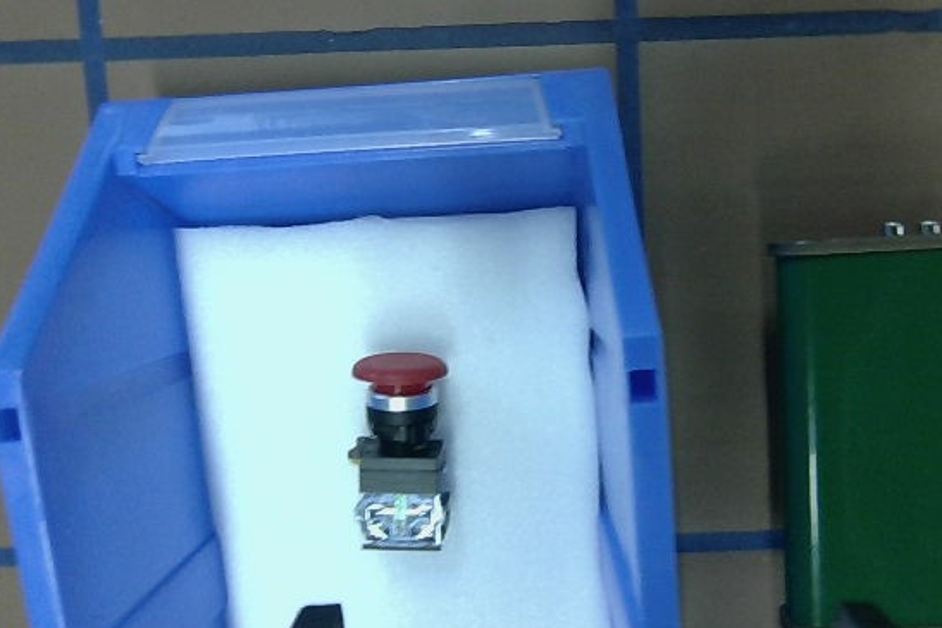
how far do my fingers have to go to hit the red button @ (396,374), each way
In cm, please. Answer in a sentence.
Answer: 6.7 cm left, 2.4 cm up and 15.4 cm forward to get there.
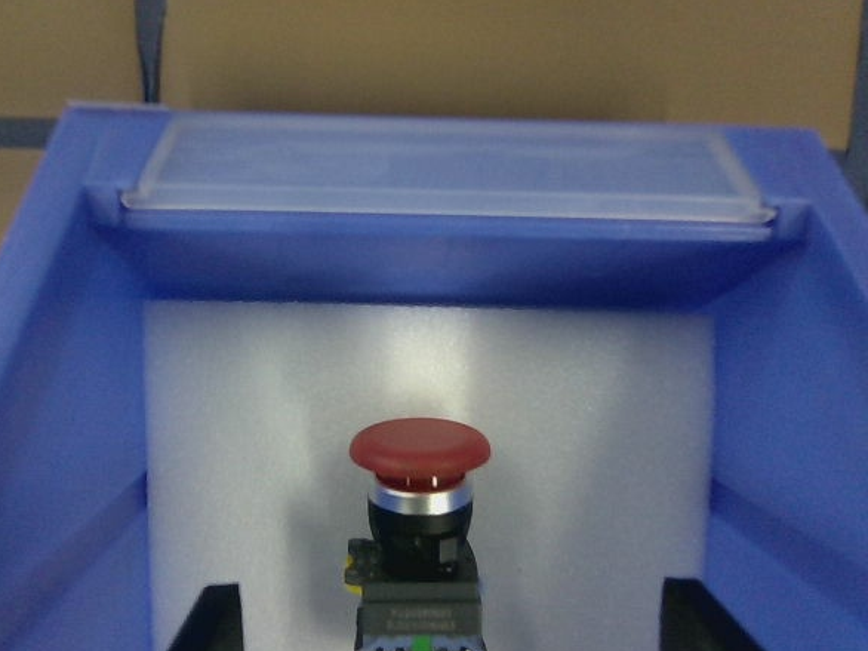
how far do my fingers have to go to hit the red button @ (418,454), each way
In cm, please. Answer in a sentence.
Answer: 0.6 cm left, 2.8 cm up and 2.2 cm forward to get there.
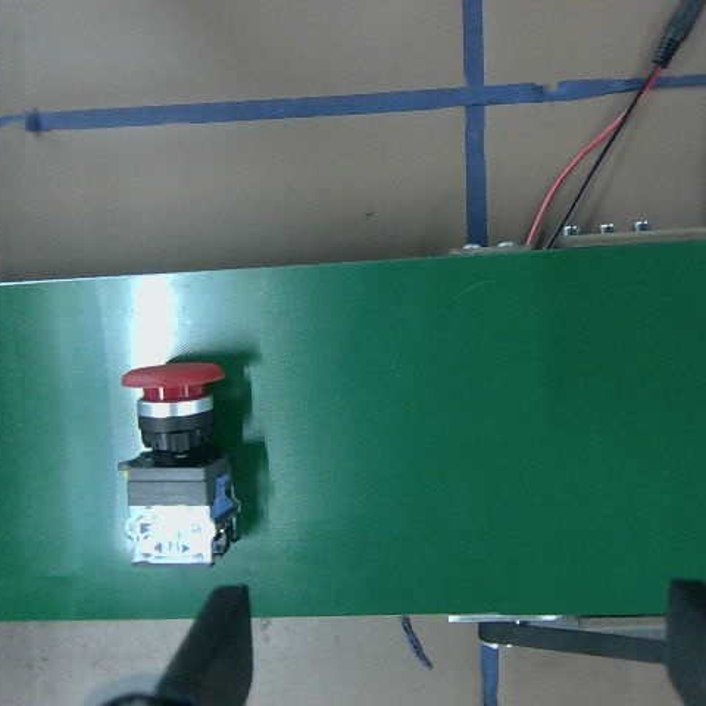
how far do my fingers have to go to hit the red button @ (174,381), each way
In cm, please. Answer in a sentence.
Answer: 10.6 cm left, 3.3 cm up and 12.1 cm forward to get there.
